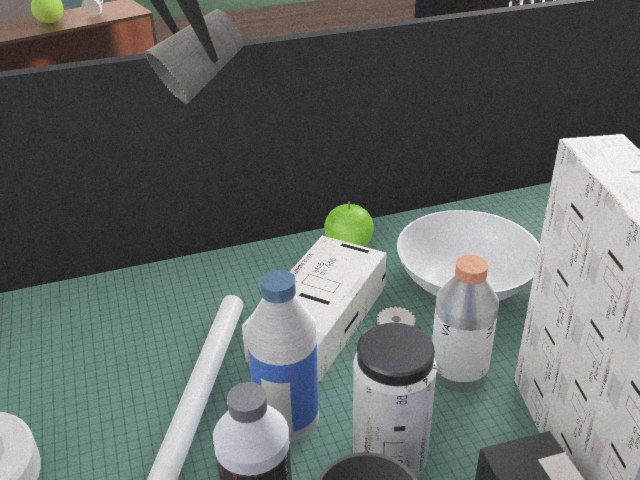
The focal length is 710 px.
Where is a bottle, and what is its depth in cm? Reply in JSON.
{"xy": [285, 353], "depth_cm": 60.8}
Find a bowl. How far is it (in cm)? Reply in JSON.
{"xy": [468, 235], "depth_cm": 91.5}
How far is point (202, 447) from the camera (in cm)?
67.1
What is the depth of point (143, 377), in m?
0.75
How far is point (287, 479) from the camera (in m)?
0.58
